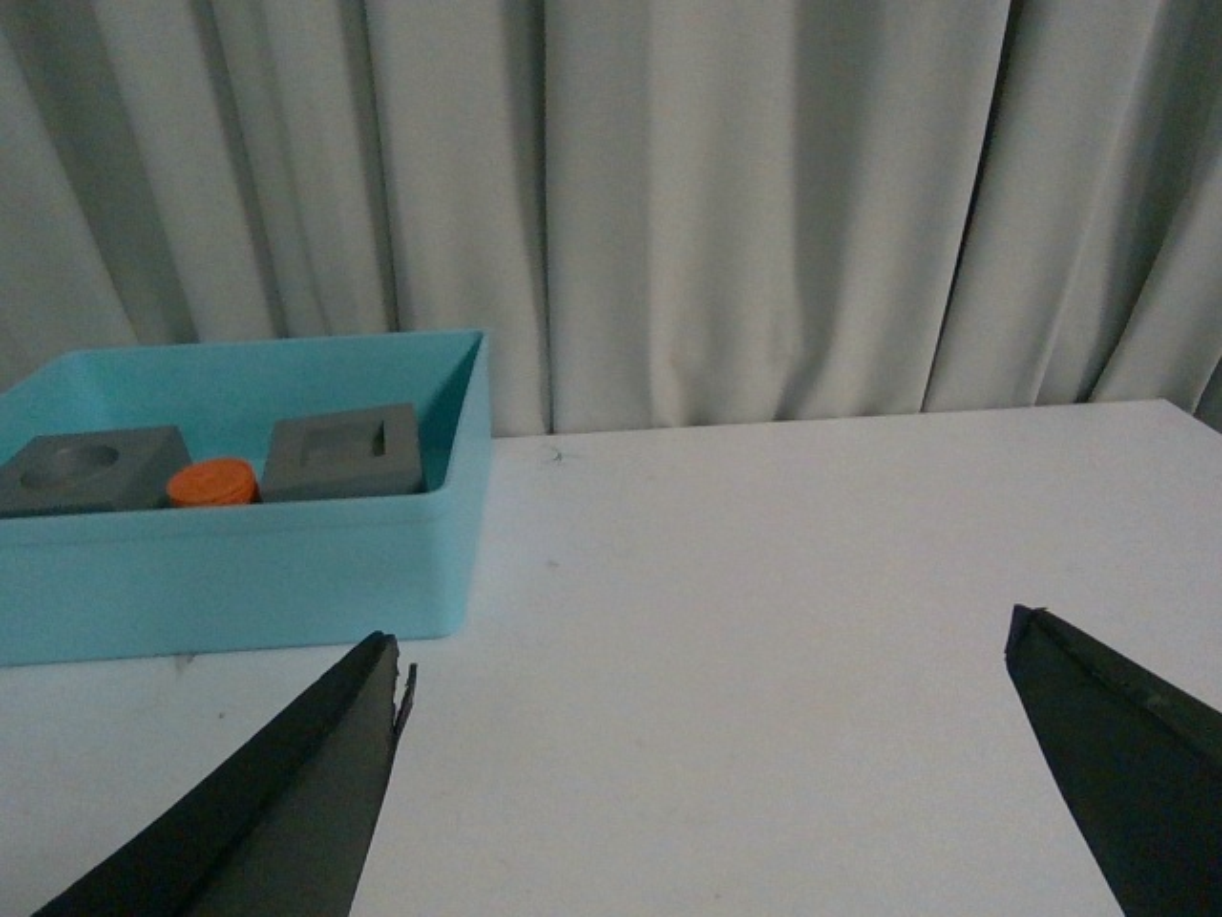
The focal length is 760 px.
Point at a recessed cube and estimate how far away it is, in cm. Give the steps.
Position in the image: (350, 453)
Edge pixels: (267, 464), (418, 447)
Span in the image = √((418 − 267)² + (464 − 447)²) = 152 px
Physical span ≈ 8.8 cm
Depth = focal length × physical span / span in the image = 760 × 8.8 / 152 = 44.0 cm
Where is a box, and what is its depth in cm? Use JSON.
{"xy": [325, 572], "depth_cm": 39.7}
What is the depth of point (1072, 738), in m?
0.088
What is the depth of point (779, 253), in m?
0.577
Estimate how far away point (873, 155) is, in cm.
52.8
